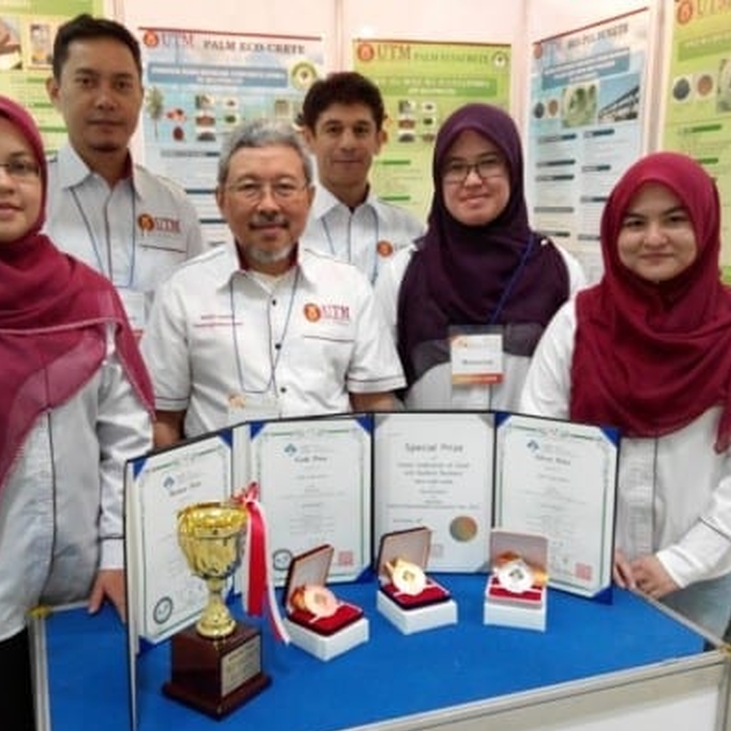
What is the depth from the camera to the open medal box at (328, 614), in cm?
125.8
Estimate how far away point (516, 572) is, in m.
1.361
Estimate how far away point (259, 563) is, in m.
1.156
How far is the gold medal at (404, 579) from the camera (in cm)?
135.5
